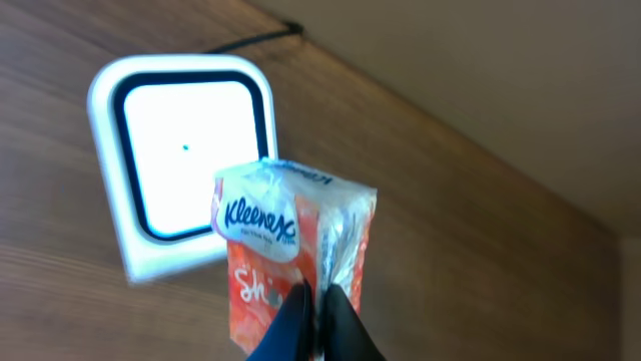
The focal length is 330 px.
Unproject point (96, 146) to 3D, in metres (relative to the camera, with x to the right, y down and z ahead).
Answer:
(-0.146, -0.022, 0.213)

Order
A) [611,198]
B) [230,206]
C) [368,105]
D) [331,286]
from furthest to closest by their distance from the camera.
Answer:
[611,198], [368,105], [230,206], [331,286]

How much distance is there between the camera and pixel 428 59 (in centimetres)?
29.1

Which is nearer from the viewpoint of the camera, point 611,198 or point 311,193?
point 311,193

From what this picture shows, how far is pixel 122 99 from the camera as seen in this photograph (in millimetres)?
145

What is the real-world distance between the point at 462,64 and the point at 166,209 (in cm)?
26.5

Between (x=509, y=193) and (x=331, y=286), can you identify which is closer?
(x=331, y=286)

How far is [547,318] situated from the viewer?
0.43 meters

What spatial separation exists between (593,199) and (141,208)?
1.858 ft

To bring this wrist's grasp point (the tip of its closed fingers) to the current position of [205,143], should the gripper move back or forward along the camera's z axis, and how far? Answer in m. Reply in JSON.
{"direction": "forward", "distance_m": 0.077}

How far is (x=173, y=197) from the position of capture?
167 millimetres

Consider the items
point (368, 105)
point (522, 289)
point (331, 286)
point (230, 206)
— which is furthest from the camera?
point (522, 289)

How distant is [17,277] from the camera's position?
7.30 inches

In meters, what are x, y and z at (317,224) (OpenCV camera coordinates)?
(0.000, 0.012, 0.091)

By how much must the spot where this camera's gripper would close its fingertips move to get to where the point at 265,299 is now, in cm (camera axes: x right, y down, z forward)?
(-1.8, 0.7, 1.8)

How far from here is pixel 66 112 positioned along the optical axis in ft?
0.68

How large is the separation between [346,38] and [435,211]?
7.93 inches

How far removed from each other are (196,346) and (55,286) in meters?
0.10

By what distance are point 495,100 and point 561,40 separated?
0.278ft

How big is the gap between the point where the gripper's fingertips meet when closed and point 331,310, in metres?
0.02

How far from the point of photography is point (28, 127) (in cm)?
19.6

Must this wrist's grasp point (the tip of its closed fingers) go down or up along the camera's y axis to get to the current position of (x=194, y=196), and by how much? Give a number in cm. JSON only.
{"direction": "up", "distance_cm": 2.6}

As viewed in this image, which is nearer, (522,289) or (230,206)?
(230,206)

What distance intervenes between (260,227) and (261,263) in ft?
0.05

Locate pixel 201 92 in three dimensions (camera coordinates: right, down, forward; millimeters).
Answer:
(-59, -44, 164)

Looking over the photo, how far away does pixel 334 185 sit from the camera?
4.12 inches

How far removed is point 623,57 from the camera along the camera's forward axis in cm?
24.0
